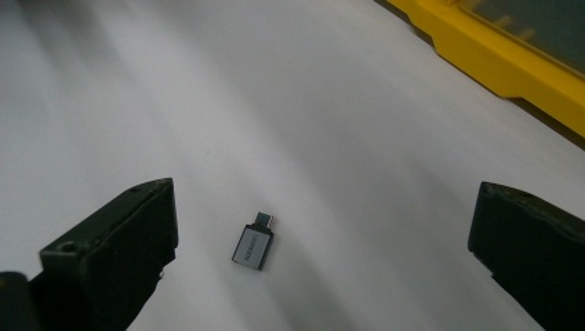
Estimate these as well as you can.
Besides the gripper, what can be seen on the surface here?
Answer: A small grey adapter and part of a yellow object.
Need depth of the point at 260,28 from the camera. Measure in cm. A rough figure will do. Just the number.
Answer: 22
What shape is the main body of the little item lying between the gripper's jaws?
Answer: Its main body is a small rectangular block.
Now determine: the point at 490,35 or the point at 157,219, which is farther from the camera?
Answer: point at 490,35
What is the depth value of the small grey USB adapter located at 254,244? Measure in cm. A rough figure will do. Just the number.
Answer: 14
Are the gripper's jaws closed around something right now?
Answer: No, they're open.
